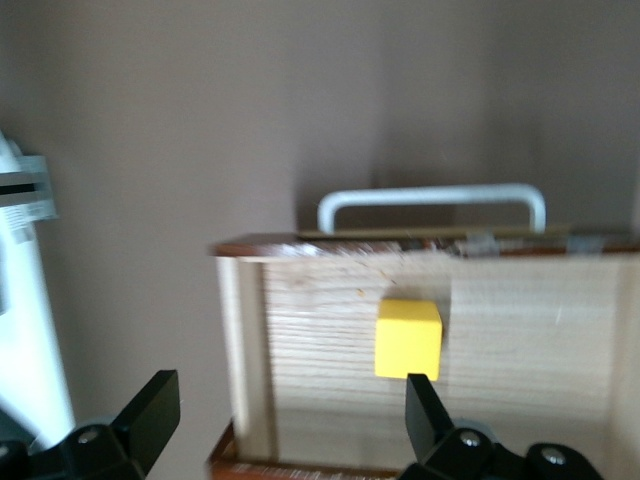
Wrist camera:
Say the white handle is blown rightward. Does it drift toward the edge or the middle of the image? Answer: The edge
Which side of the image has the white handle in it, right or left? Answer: Right
